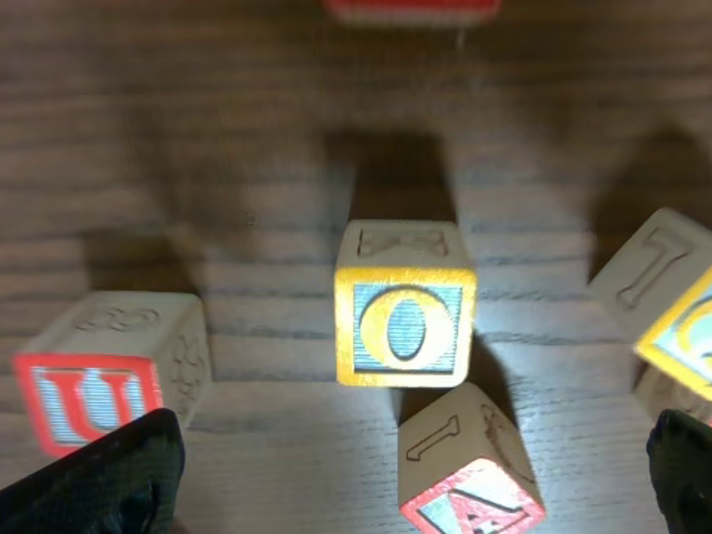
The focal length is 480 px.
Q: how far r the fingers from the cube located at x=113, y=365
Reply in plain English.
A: Measured at the fingertips, my distance to the cube located at x=113, y=365 is 7 cm.
